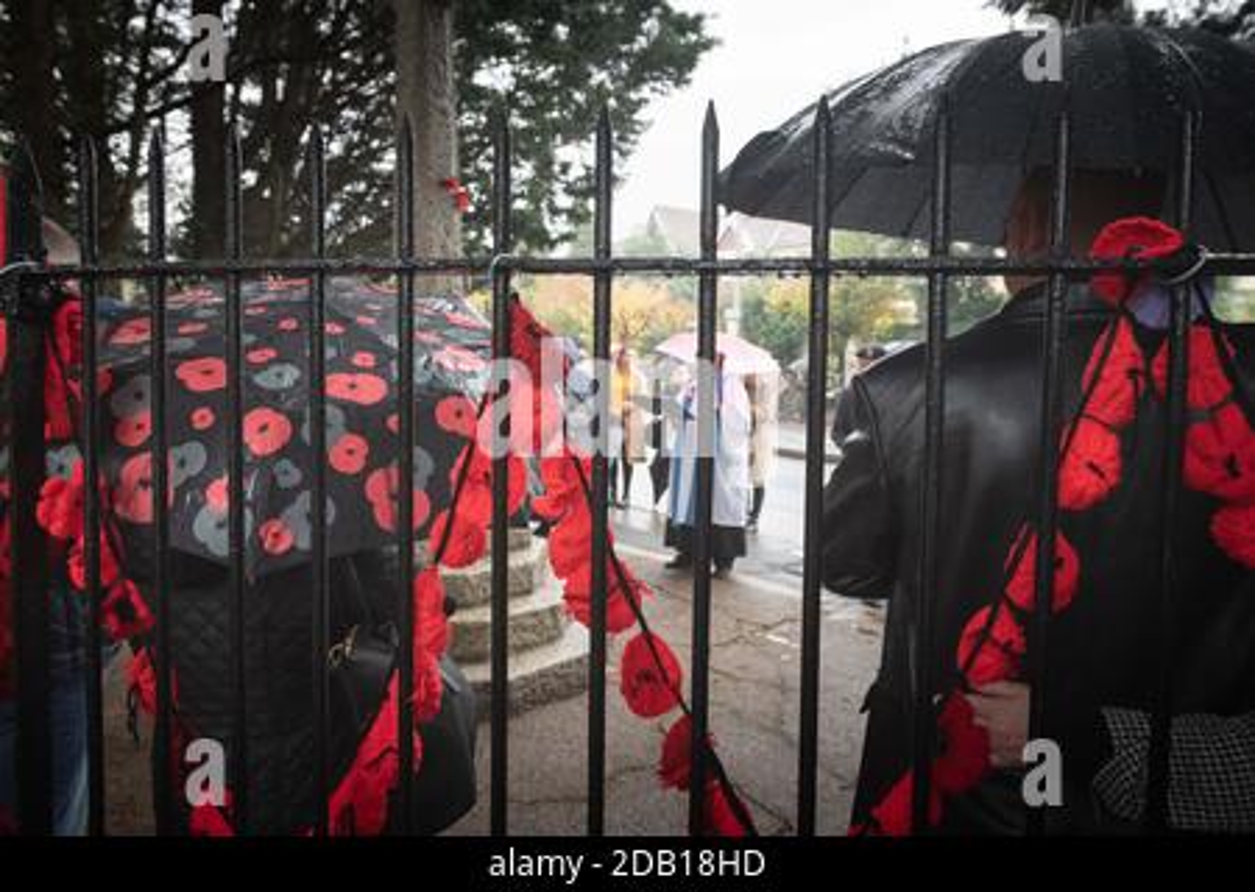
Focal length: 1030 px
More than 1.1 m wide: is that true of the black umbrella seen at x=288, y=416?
no

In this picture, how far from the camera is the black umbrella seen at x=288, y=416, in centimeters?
~218 cm

